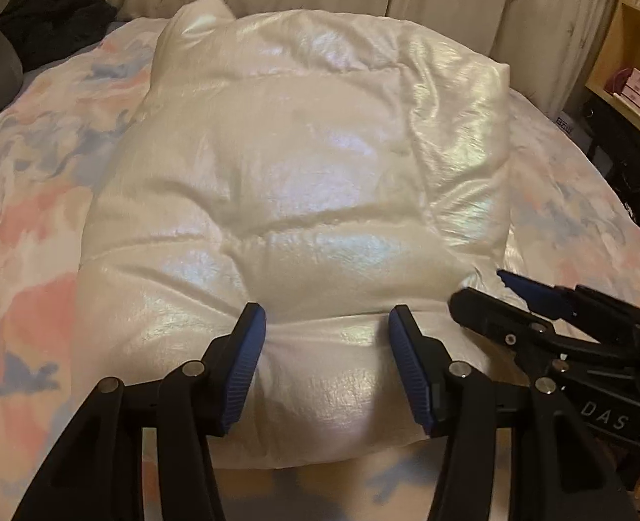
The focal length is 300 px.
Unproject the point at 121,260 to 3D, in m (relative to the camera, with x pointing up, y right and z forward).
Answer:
(-0.002, -0.095, 0.124)

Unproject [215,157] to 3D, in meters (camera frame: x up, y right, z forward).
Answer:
(0.050, -0.053, 0.140)

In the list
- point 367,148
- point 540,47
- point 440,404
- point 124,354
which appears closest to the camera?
point 440,404

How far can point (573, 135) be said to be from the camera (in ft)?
3.566

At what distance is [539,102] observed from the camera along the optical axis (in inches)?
42.13

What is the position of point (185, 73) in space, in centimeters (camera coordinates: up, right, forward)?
(12.6, -9.5, 16.7)

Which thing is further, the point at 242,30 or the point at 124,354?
the point at 242,30

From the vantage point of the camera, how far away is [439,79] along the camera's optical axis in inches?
6.13

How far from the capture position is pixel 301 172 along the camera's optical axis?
0.139 m

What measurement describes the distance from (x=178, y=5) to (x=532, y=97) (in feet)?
5.740

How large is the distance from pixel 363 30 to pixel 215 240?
0.554ft

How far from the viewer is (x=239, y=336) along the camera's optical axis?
9.7 centimetres

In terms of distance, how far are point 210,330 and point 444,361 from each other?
8.8 cm

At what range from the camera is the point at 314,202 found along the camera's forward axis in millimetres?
136

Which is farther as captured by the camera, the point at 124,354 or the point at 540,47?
the point at 540,47

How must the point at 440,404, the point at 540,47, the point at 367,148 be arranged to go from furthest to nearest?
the point at 540,47 > the point at 367,148 > the point at 440,404

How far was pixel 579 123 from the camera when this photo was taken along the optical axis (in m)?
1.035

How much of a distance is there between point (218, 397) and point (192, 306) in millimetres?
61

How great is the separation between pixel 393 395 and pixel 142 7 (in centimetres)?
161.9

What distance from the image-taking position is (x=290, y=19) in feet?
0.550

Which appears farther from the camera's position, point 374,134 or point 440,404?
point 374,134

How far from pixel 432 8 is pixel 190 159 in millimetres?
1420

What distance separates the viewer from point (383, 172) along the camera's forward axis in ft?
0.472
